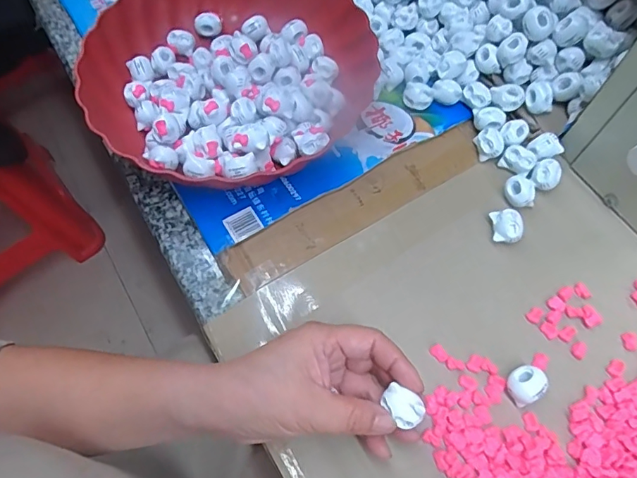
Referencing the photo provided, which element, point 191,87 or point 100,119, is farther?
point 191,87

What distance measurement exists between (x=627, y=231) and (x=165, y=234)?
36.9 cm

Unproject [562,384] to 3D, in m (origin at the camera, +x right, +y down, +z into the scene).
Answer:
(0.166, 0.099, 0.335)

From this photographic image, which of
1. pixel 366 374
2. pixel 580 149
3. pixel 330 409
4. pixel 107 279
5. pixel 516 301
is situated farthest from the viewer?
pixel 107 279

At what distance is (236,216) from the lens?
380mm

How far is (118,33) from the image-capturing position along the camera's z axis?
16.37 inches

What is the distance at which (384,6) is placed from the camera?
1.533ft

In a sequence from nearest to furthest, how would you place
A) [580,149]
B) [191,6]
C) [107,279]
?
[580,149] → [191,6] → [107,279]

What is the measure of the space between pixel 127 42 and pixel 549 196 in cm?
38.8

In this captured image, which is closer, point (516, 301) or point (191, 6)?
point (516, 301)

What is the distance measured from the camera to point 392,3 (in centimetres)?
46.2

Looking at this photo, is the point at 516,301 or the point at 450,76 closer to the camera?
the point at 516,301

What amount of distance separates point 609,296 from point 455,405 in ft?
0.490

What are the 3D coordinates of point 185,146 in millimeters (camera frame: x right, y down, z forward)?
(-108, -75, 383)

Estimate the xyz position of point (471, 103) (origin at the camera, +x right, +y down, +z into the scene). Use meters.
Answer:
(0.135, -0.120, 0.431)

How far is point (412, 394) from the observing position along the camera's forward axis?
283 mm

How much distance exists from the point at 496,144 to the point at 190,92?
10.36 inches

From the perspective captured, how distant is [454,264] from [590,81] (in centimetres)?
18.5

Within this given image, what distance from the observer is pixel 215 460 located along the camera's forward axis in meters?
0.448

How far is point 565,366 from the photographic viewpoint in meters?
0.341

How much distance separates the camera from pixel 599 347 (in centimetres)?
34.7

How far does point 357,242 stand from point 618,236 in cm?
20.6

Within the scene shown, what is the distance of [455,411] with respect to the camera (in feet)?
1.043
